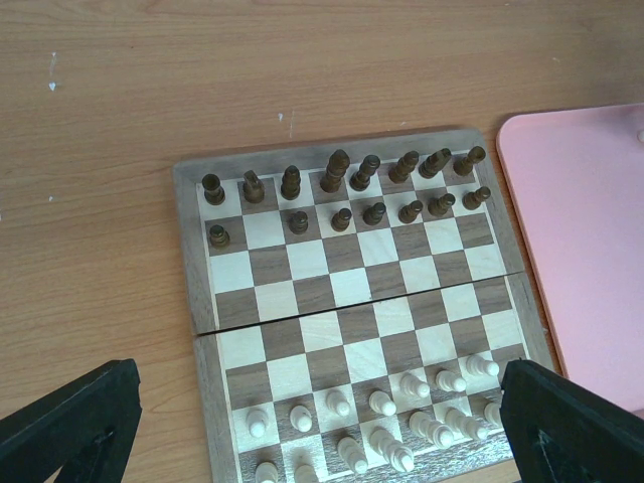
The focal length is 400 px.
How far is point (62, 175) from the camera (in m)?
0.334
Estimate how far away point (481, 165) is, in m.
0.368
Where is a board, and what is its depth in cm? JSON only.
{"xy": [323, 309], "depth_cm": 31.5}
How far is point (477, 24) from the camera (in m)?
0.437
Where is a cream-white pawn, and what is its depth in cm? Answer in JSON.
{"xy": [424, 427], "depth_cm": 28.3}
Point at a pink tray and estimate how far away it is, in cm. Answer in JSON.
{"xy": [574, 163], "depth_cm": 41.0}
